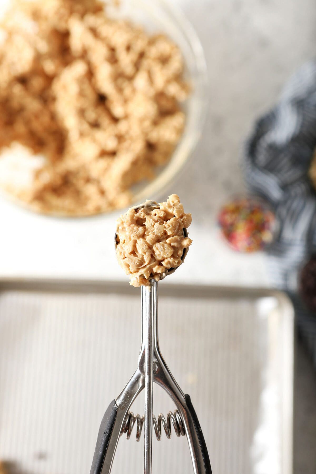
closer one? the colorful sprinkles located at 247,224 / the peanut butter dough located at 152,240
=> the peanut butter dough
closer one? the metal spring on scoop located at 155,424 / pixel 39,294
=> the metal spring on scoop located at 155,424
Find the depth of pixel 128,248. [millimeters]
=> around 314 millimeters
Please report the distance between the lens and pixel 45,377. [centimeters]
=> around 54.3 centimeters
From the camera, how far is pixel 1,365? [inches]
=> around 21.5 inches
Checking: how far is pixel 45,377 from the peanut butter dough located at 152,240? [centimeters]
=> around 27.5 centimeters
